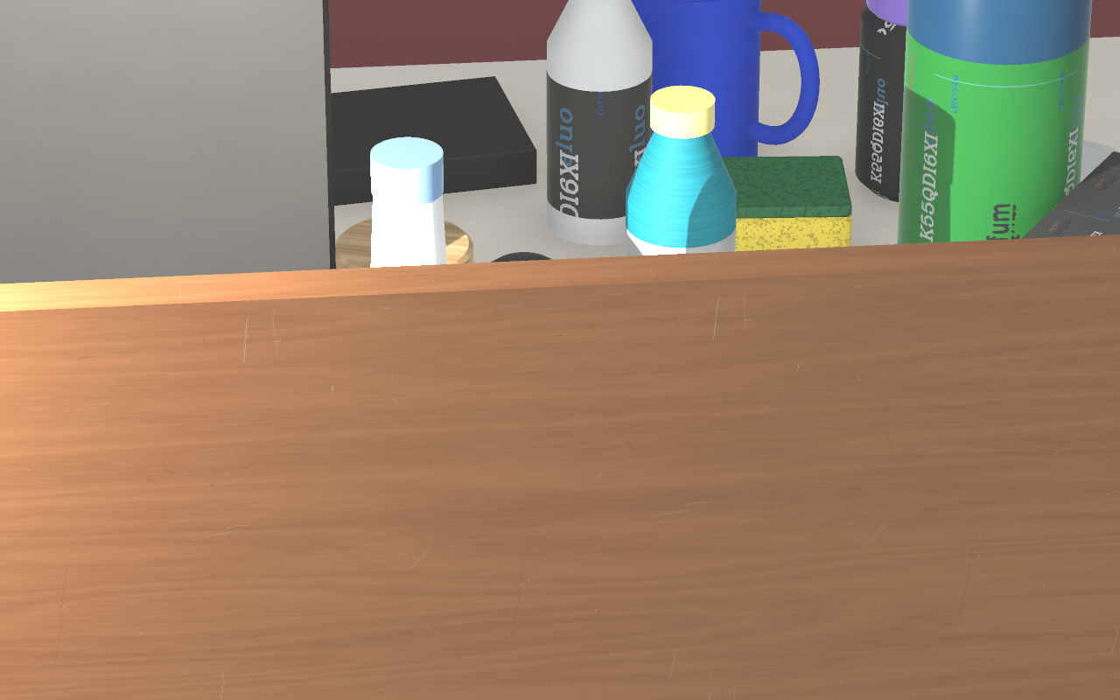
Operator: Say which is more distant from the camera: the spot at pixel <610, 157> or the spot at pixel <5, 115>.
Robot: the spot at pixel <610, 157>
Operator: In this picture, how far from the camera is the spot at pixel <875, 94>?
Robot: about 7.2ft
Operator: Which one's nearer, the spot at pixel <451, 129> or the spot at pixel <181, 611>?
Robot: the spot at pixel <181, 611>
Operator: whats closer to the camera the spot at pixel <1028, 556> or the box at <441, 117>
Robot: the spot at pixel <1028, 556>
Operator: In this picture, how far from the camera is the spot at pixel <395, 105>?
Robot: about 7.4ft
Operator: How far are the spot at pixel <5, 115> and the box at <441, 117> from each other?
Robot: about 1.6ft
